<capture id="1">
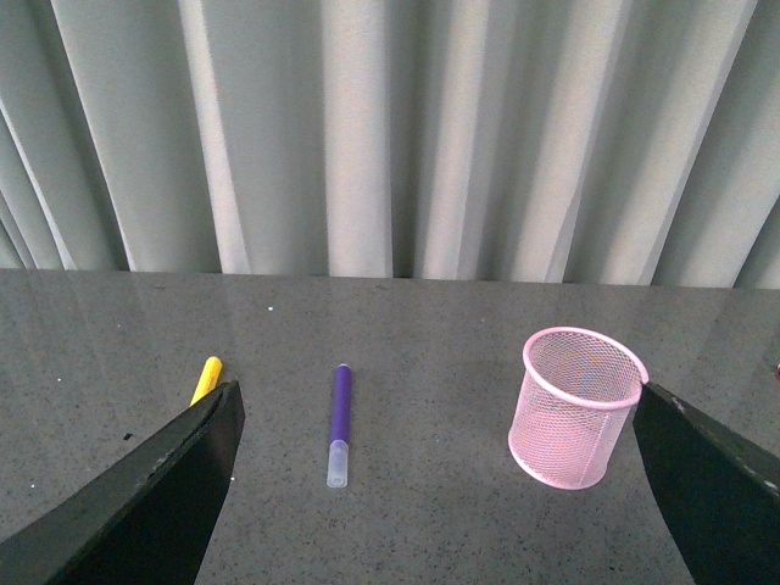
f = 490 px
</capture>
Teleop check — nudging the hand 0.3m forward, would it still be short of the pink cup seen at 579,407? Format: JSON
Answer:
{"answer": false}
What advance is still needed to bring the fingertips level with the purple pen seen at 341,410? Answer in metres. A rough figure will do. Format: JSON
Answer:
{"answer_m": 0.25}
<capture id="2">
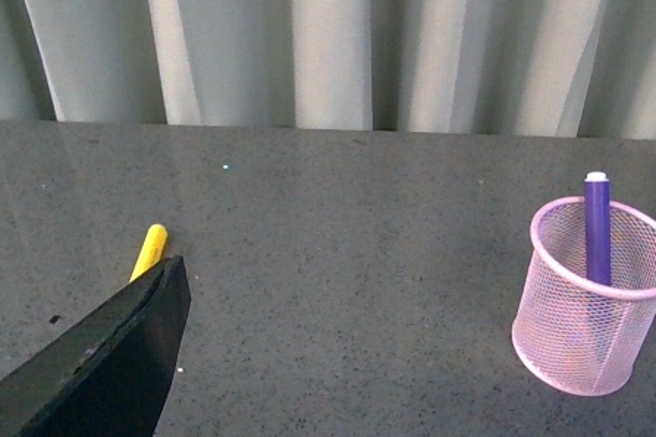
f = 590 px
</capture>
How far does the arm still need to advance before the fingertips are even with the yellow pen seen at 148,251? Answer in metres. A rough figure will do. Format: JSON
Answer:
{"answer_m": 0.28}
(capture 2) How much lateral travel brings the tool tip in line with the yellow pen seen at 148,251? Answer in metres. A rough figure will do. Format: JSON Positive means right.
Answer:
{"right_m": -0.18}
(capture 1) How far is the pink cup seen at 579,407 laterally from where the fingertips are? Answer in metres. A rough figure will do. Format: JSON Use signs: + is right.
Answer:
{"right_m": 0.12}
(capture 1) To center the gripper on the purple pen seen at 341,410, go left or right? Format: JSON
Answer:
{"answer": "left"}
